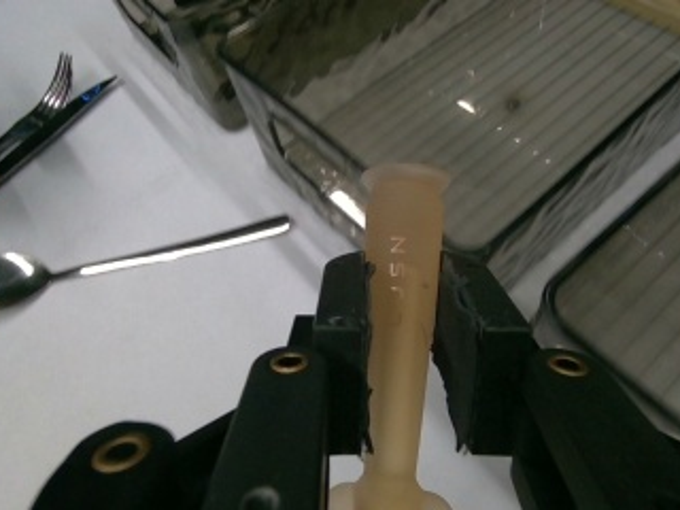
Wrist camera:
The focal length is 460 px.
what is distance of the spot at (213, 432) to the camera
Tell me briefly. 6.6 cm or so.
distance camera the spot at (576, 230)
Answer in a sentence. It's 21.6 cm away.
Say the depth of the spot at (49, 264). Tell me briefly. Approximately 25.8 cm.
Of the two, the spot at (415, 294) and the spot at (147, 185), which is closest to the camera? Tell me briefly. Going with the spot at (415, 294).
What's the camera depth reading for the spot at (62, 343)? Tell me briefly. 23.2 cm.
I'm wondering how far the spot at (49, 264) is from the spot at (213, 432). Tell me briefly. Looks like 23.9 cm.
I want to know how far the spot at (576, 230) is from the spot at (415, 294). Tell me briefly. Just about 16.5 cm.
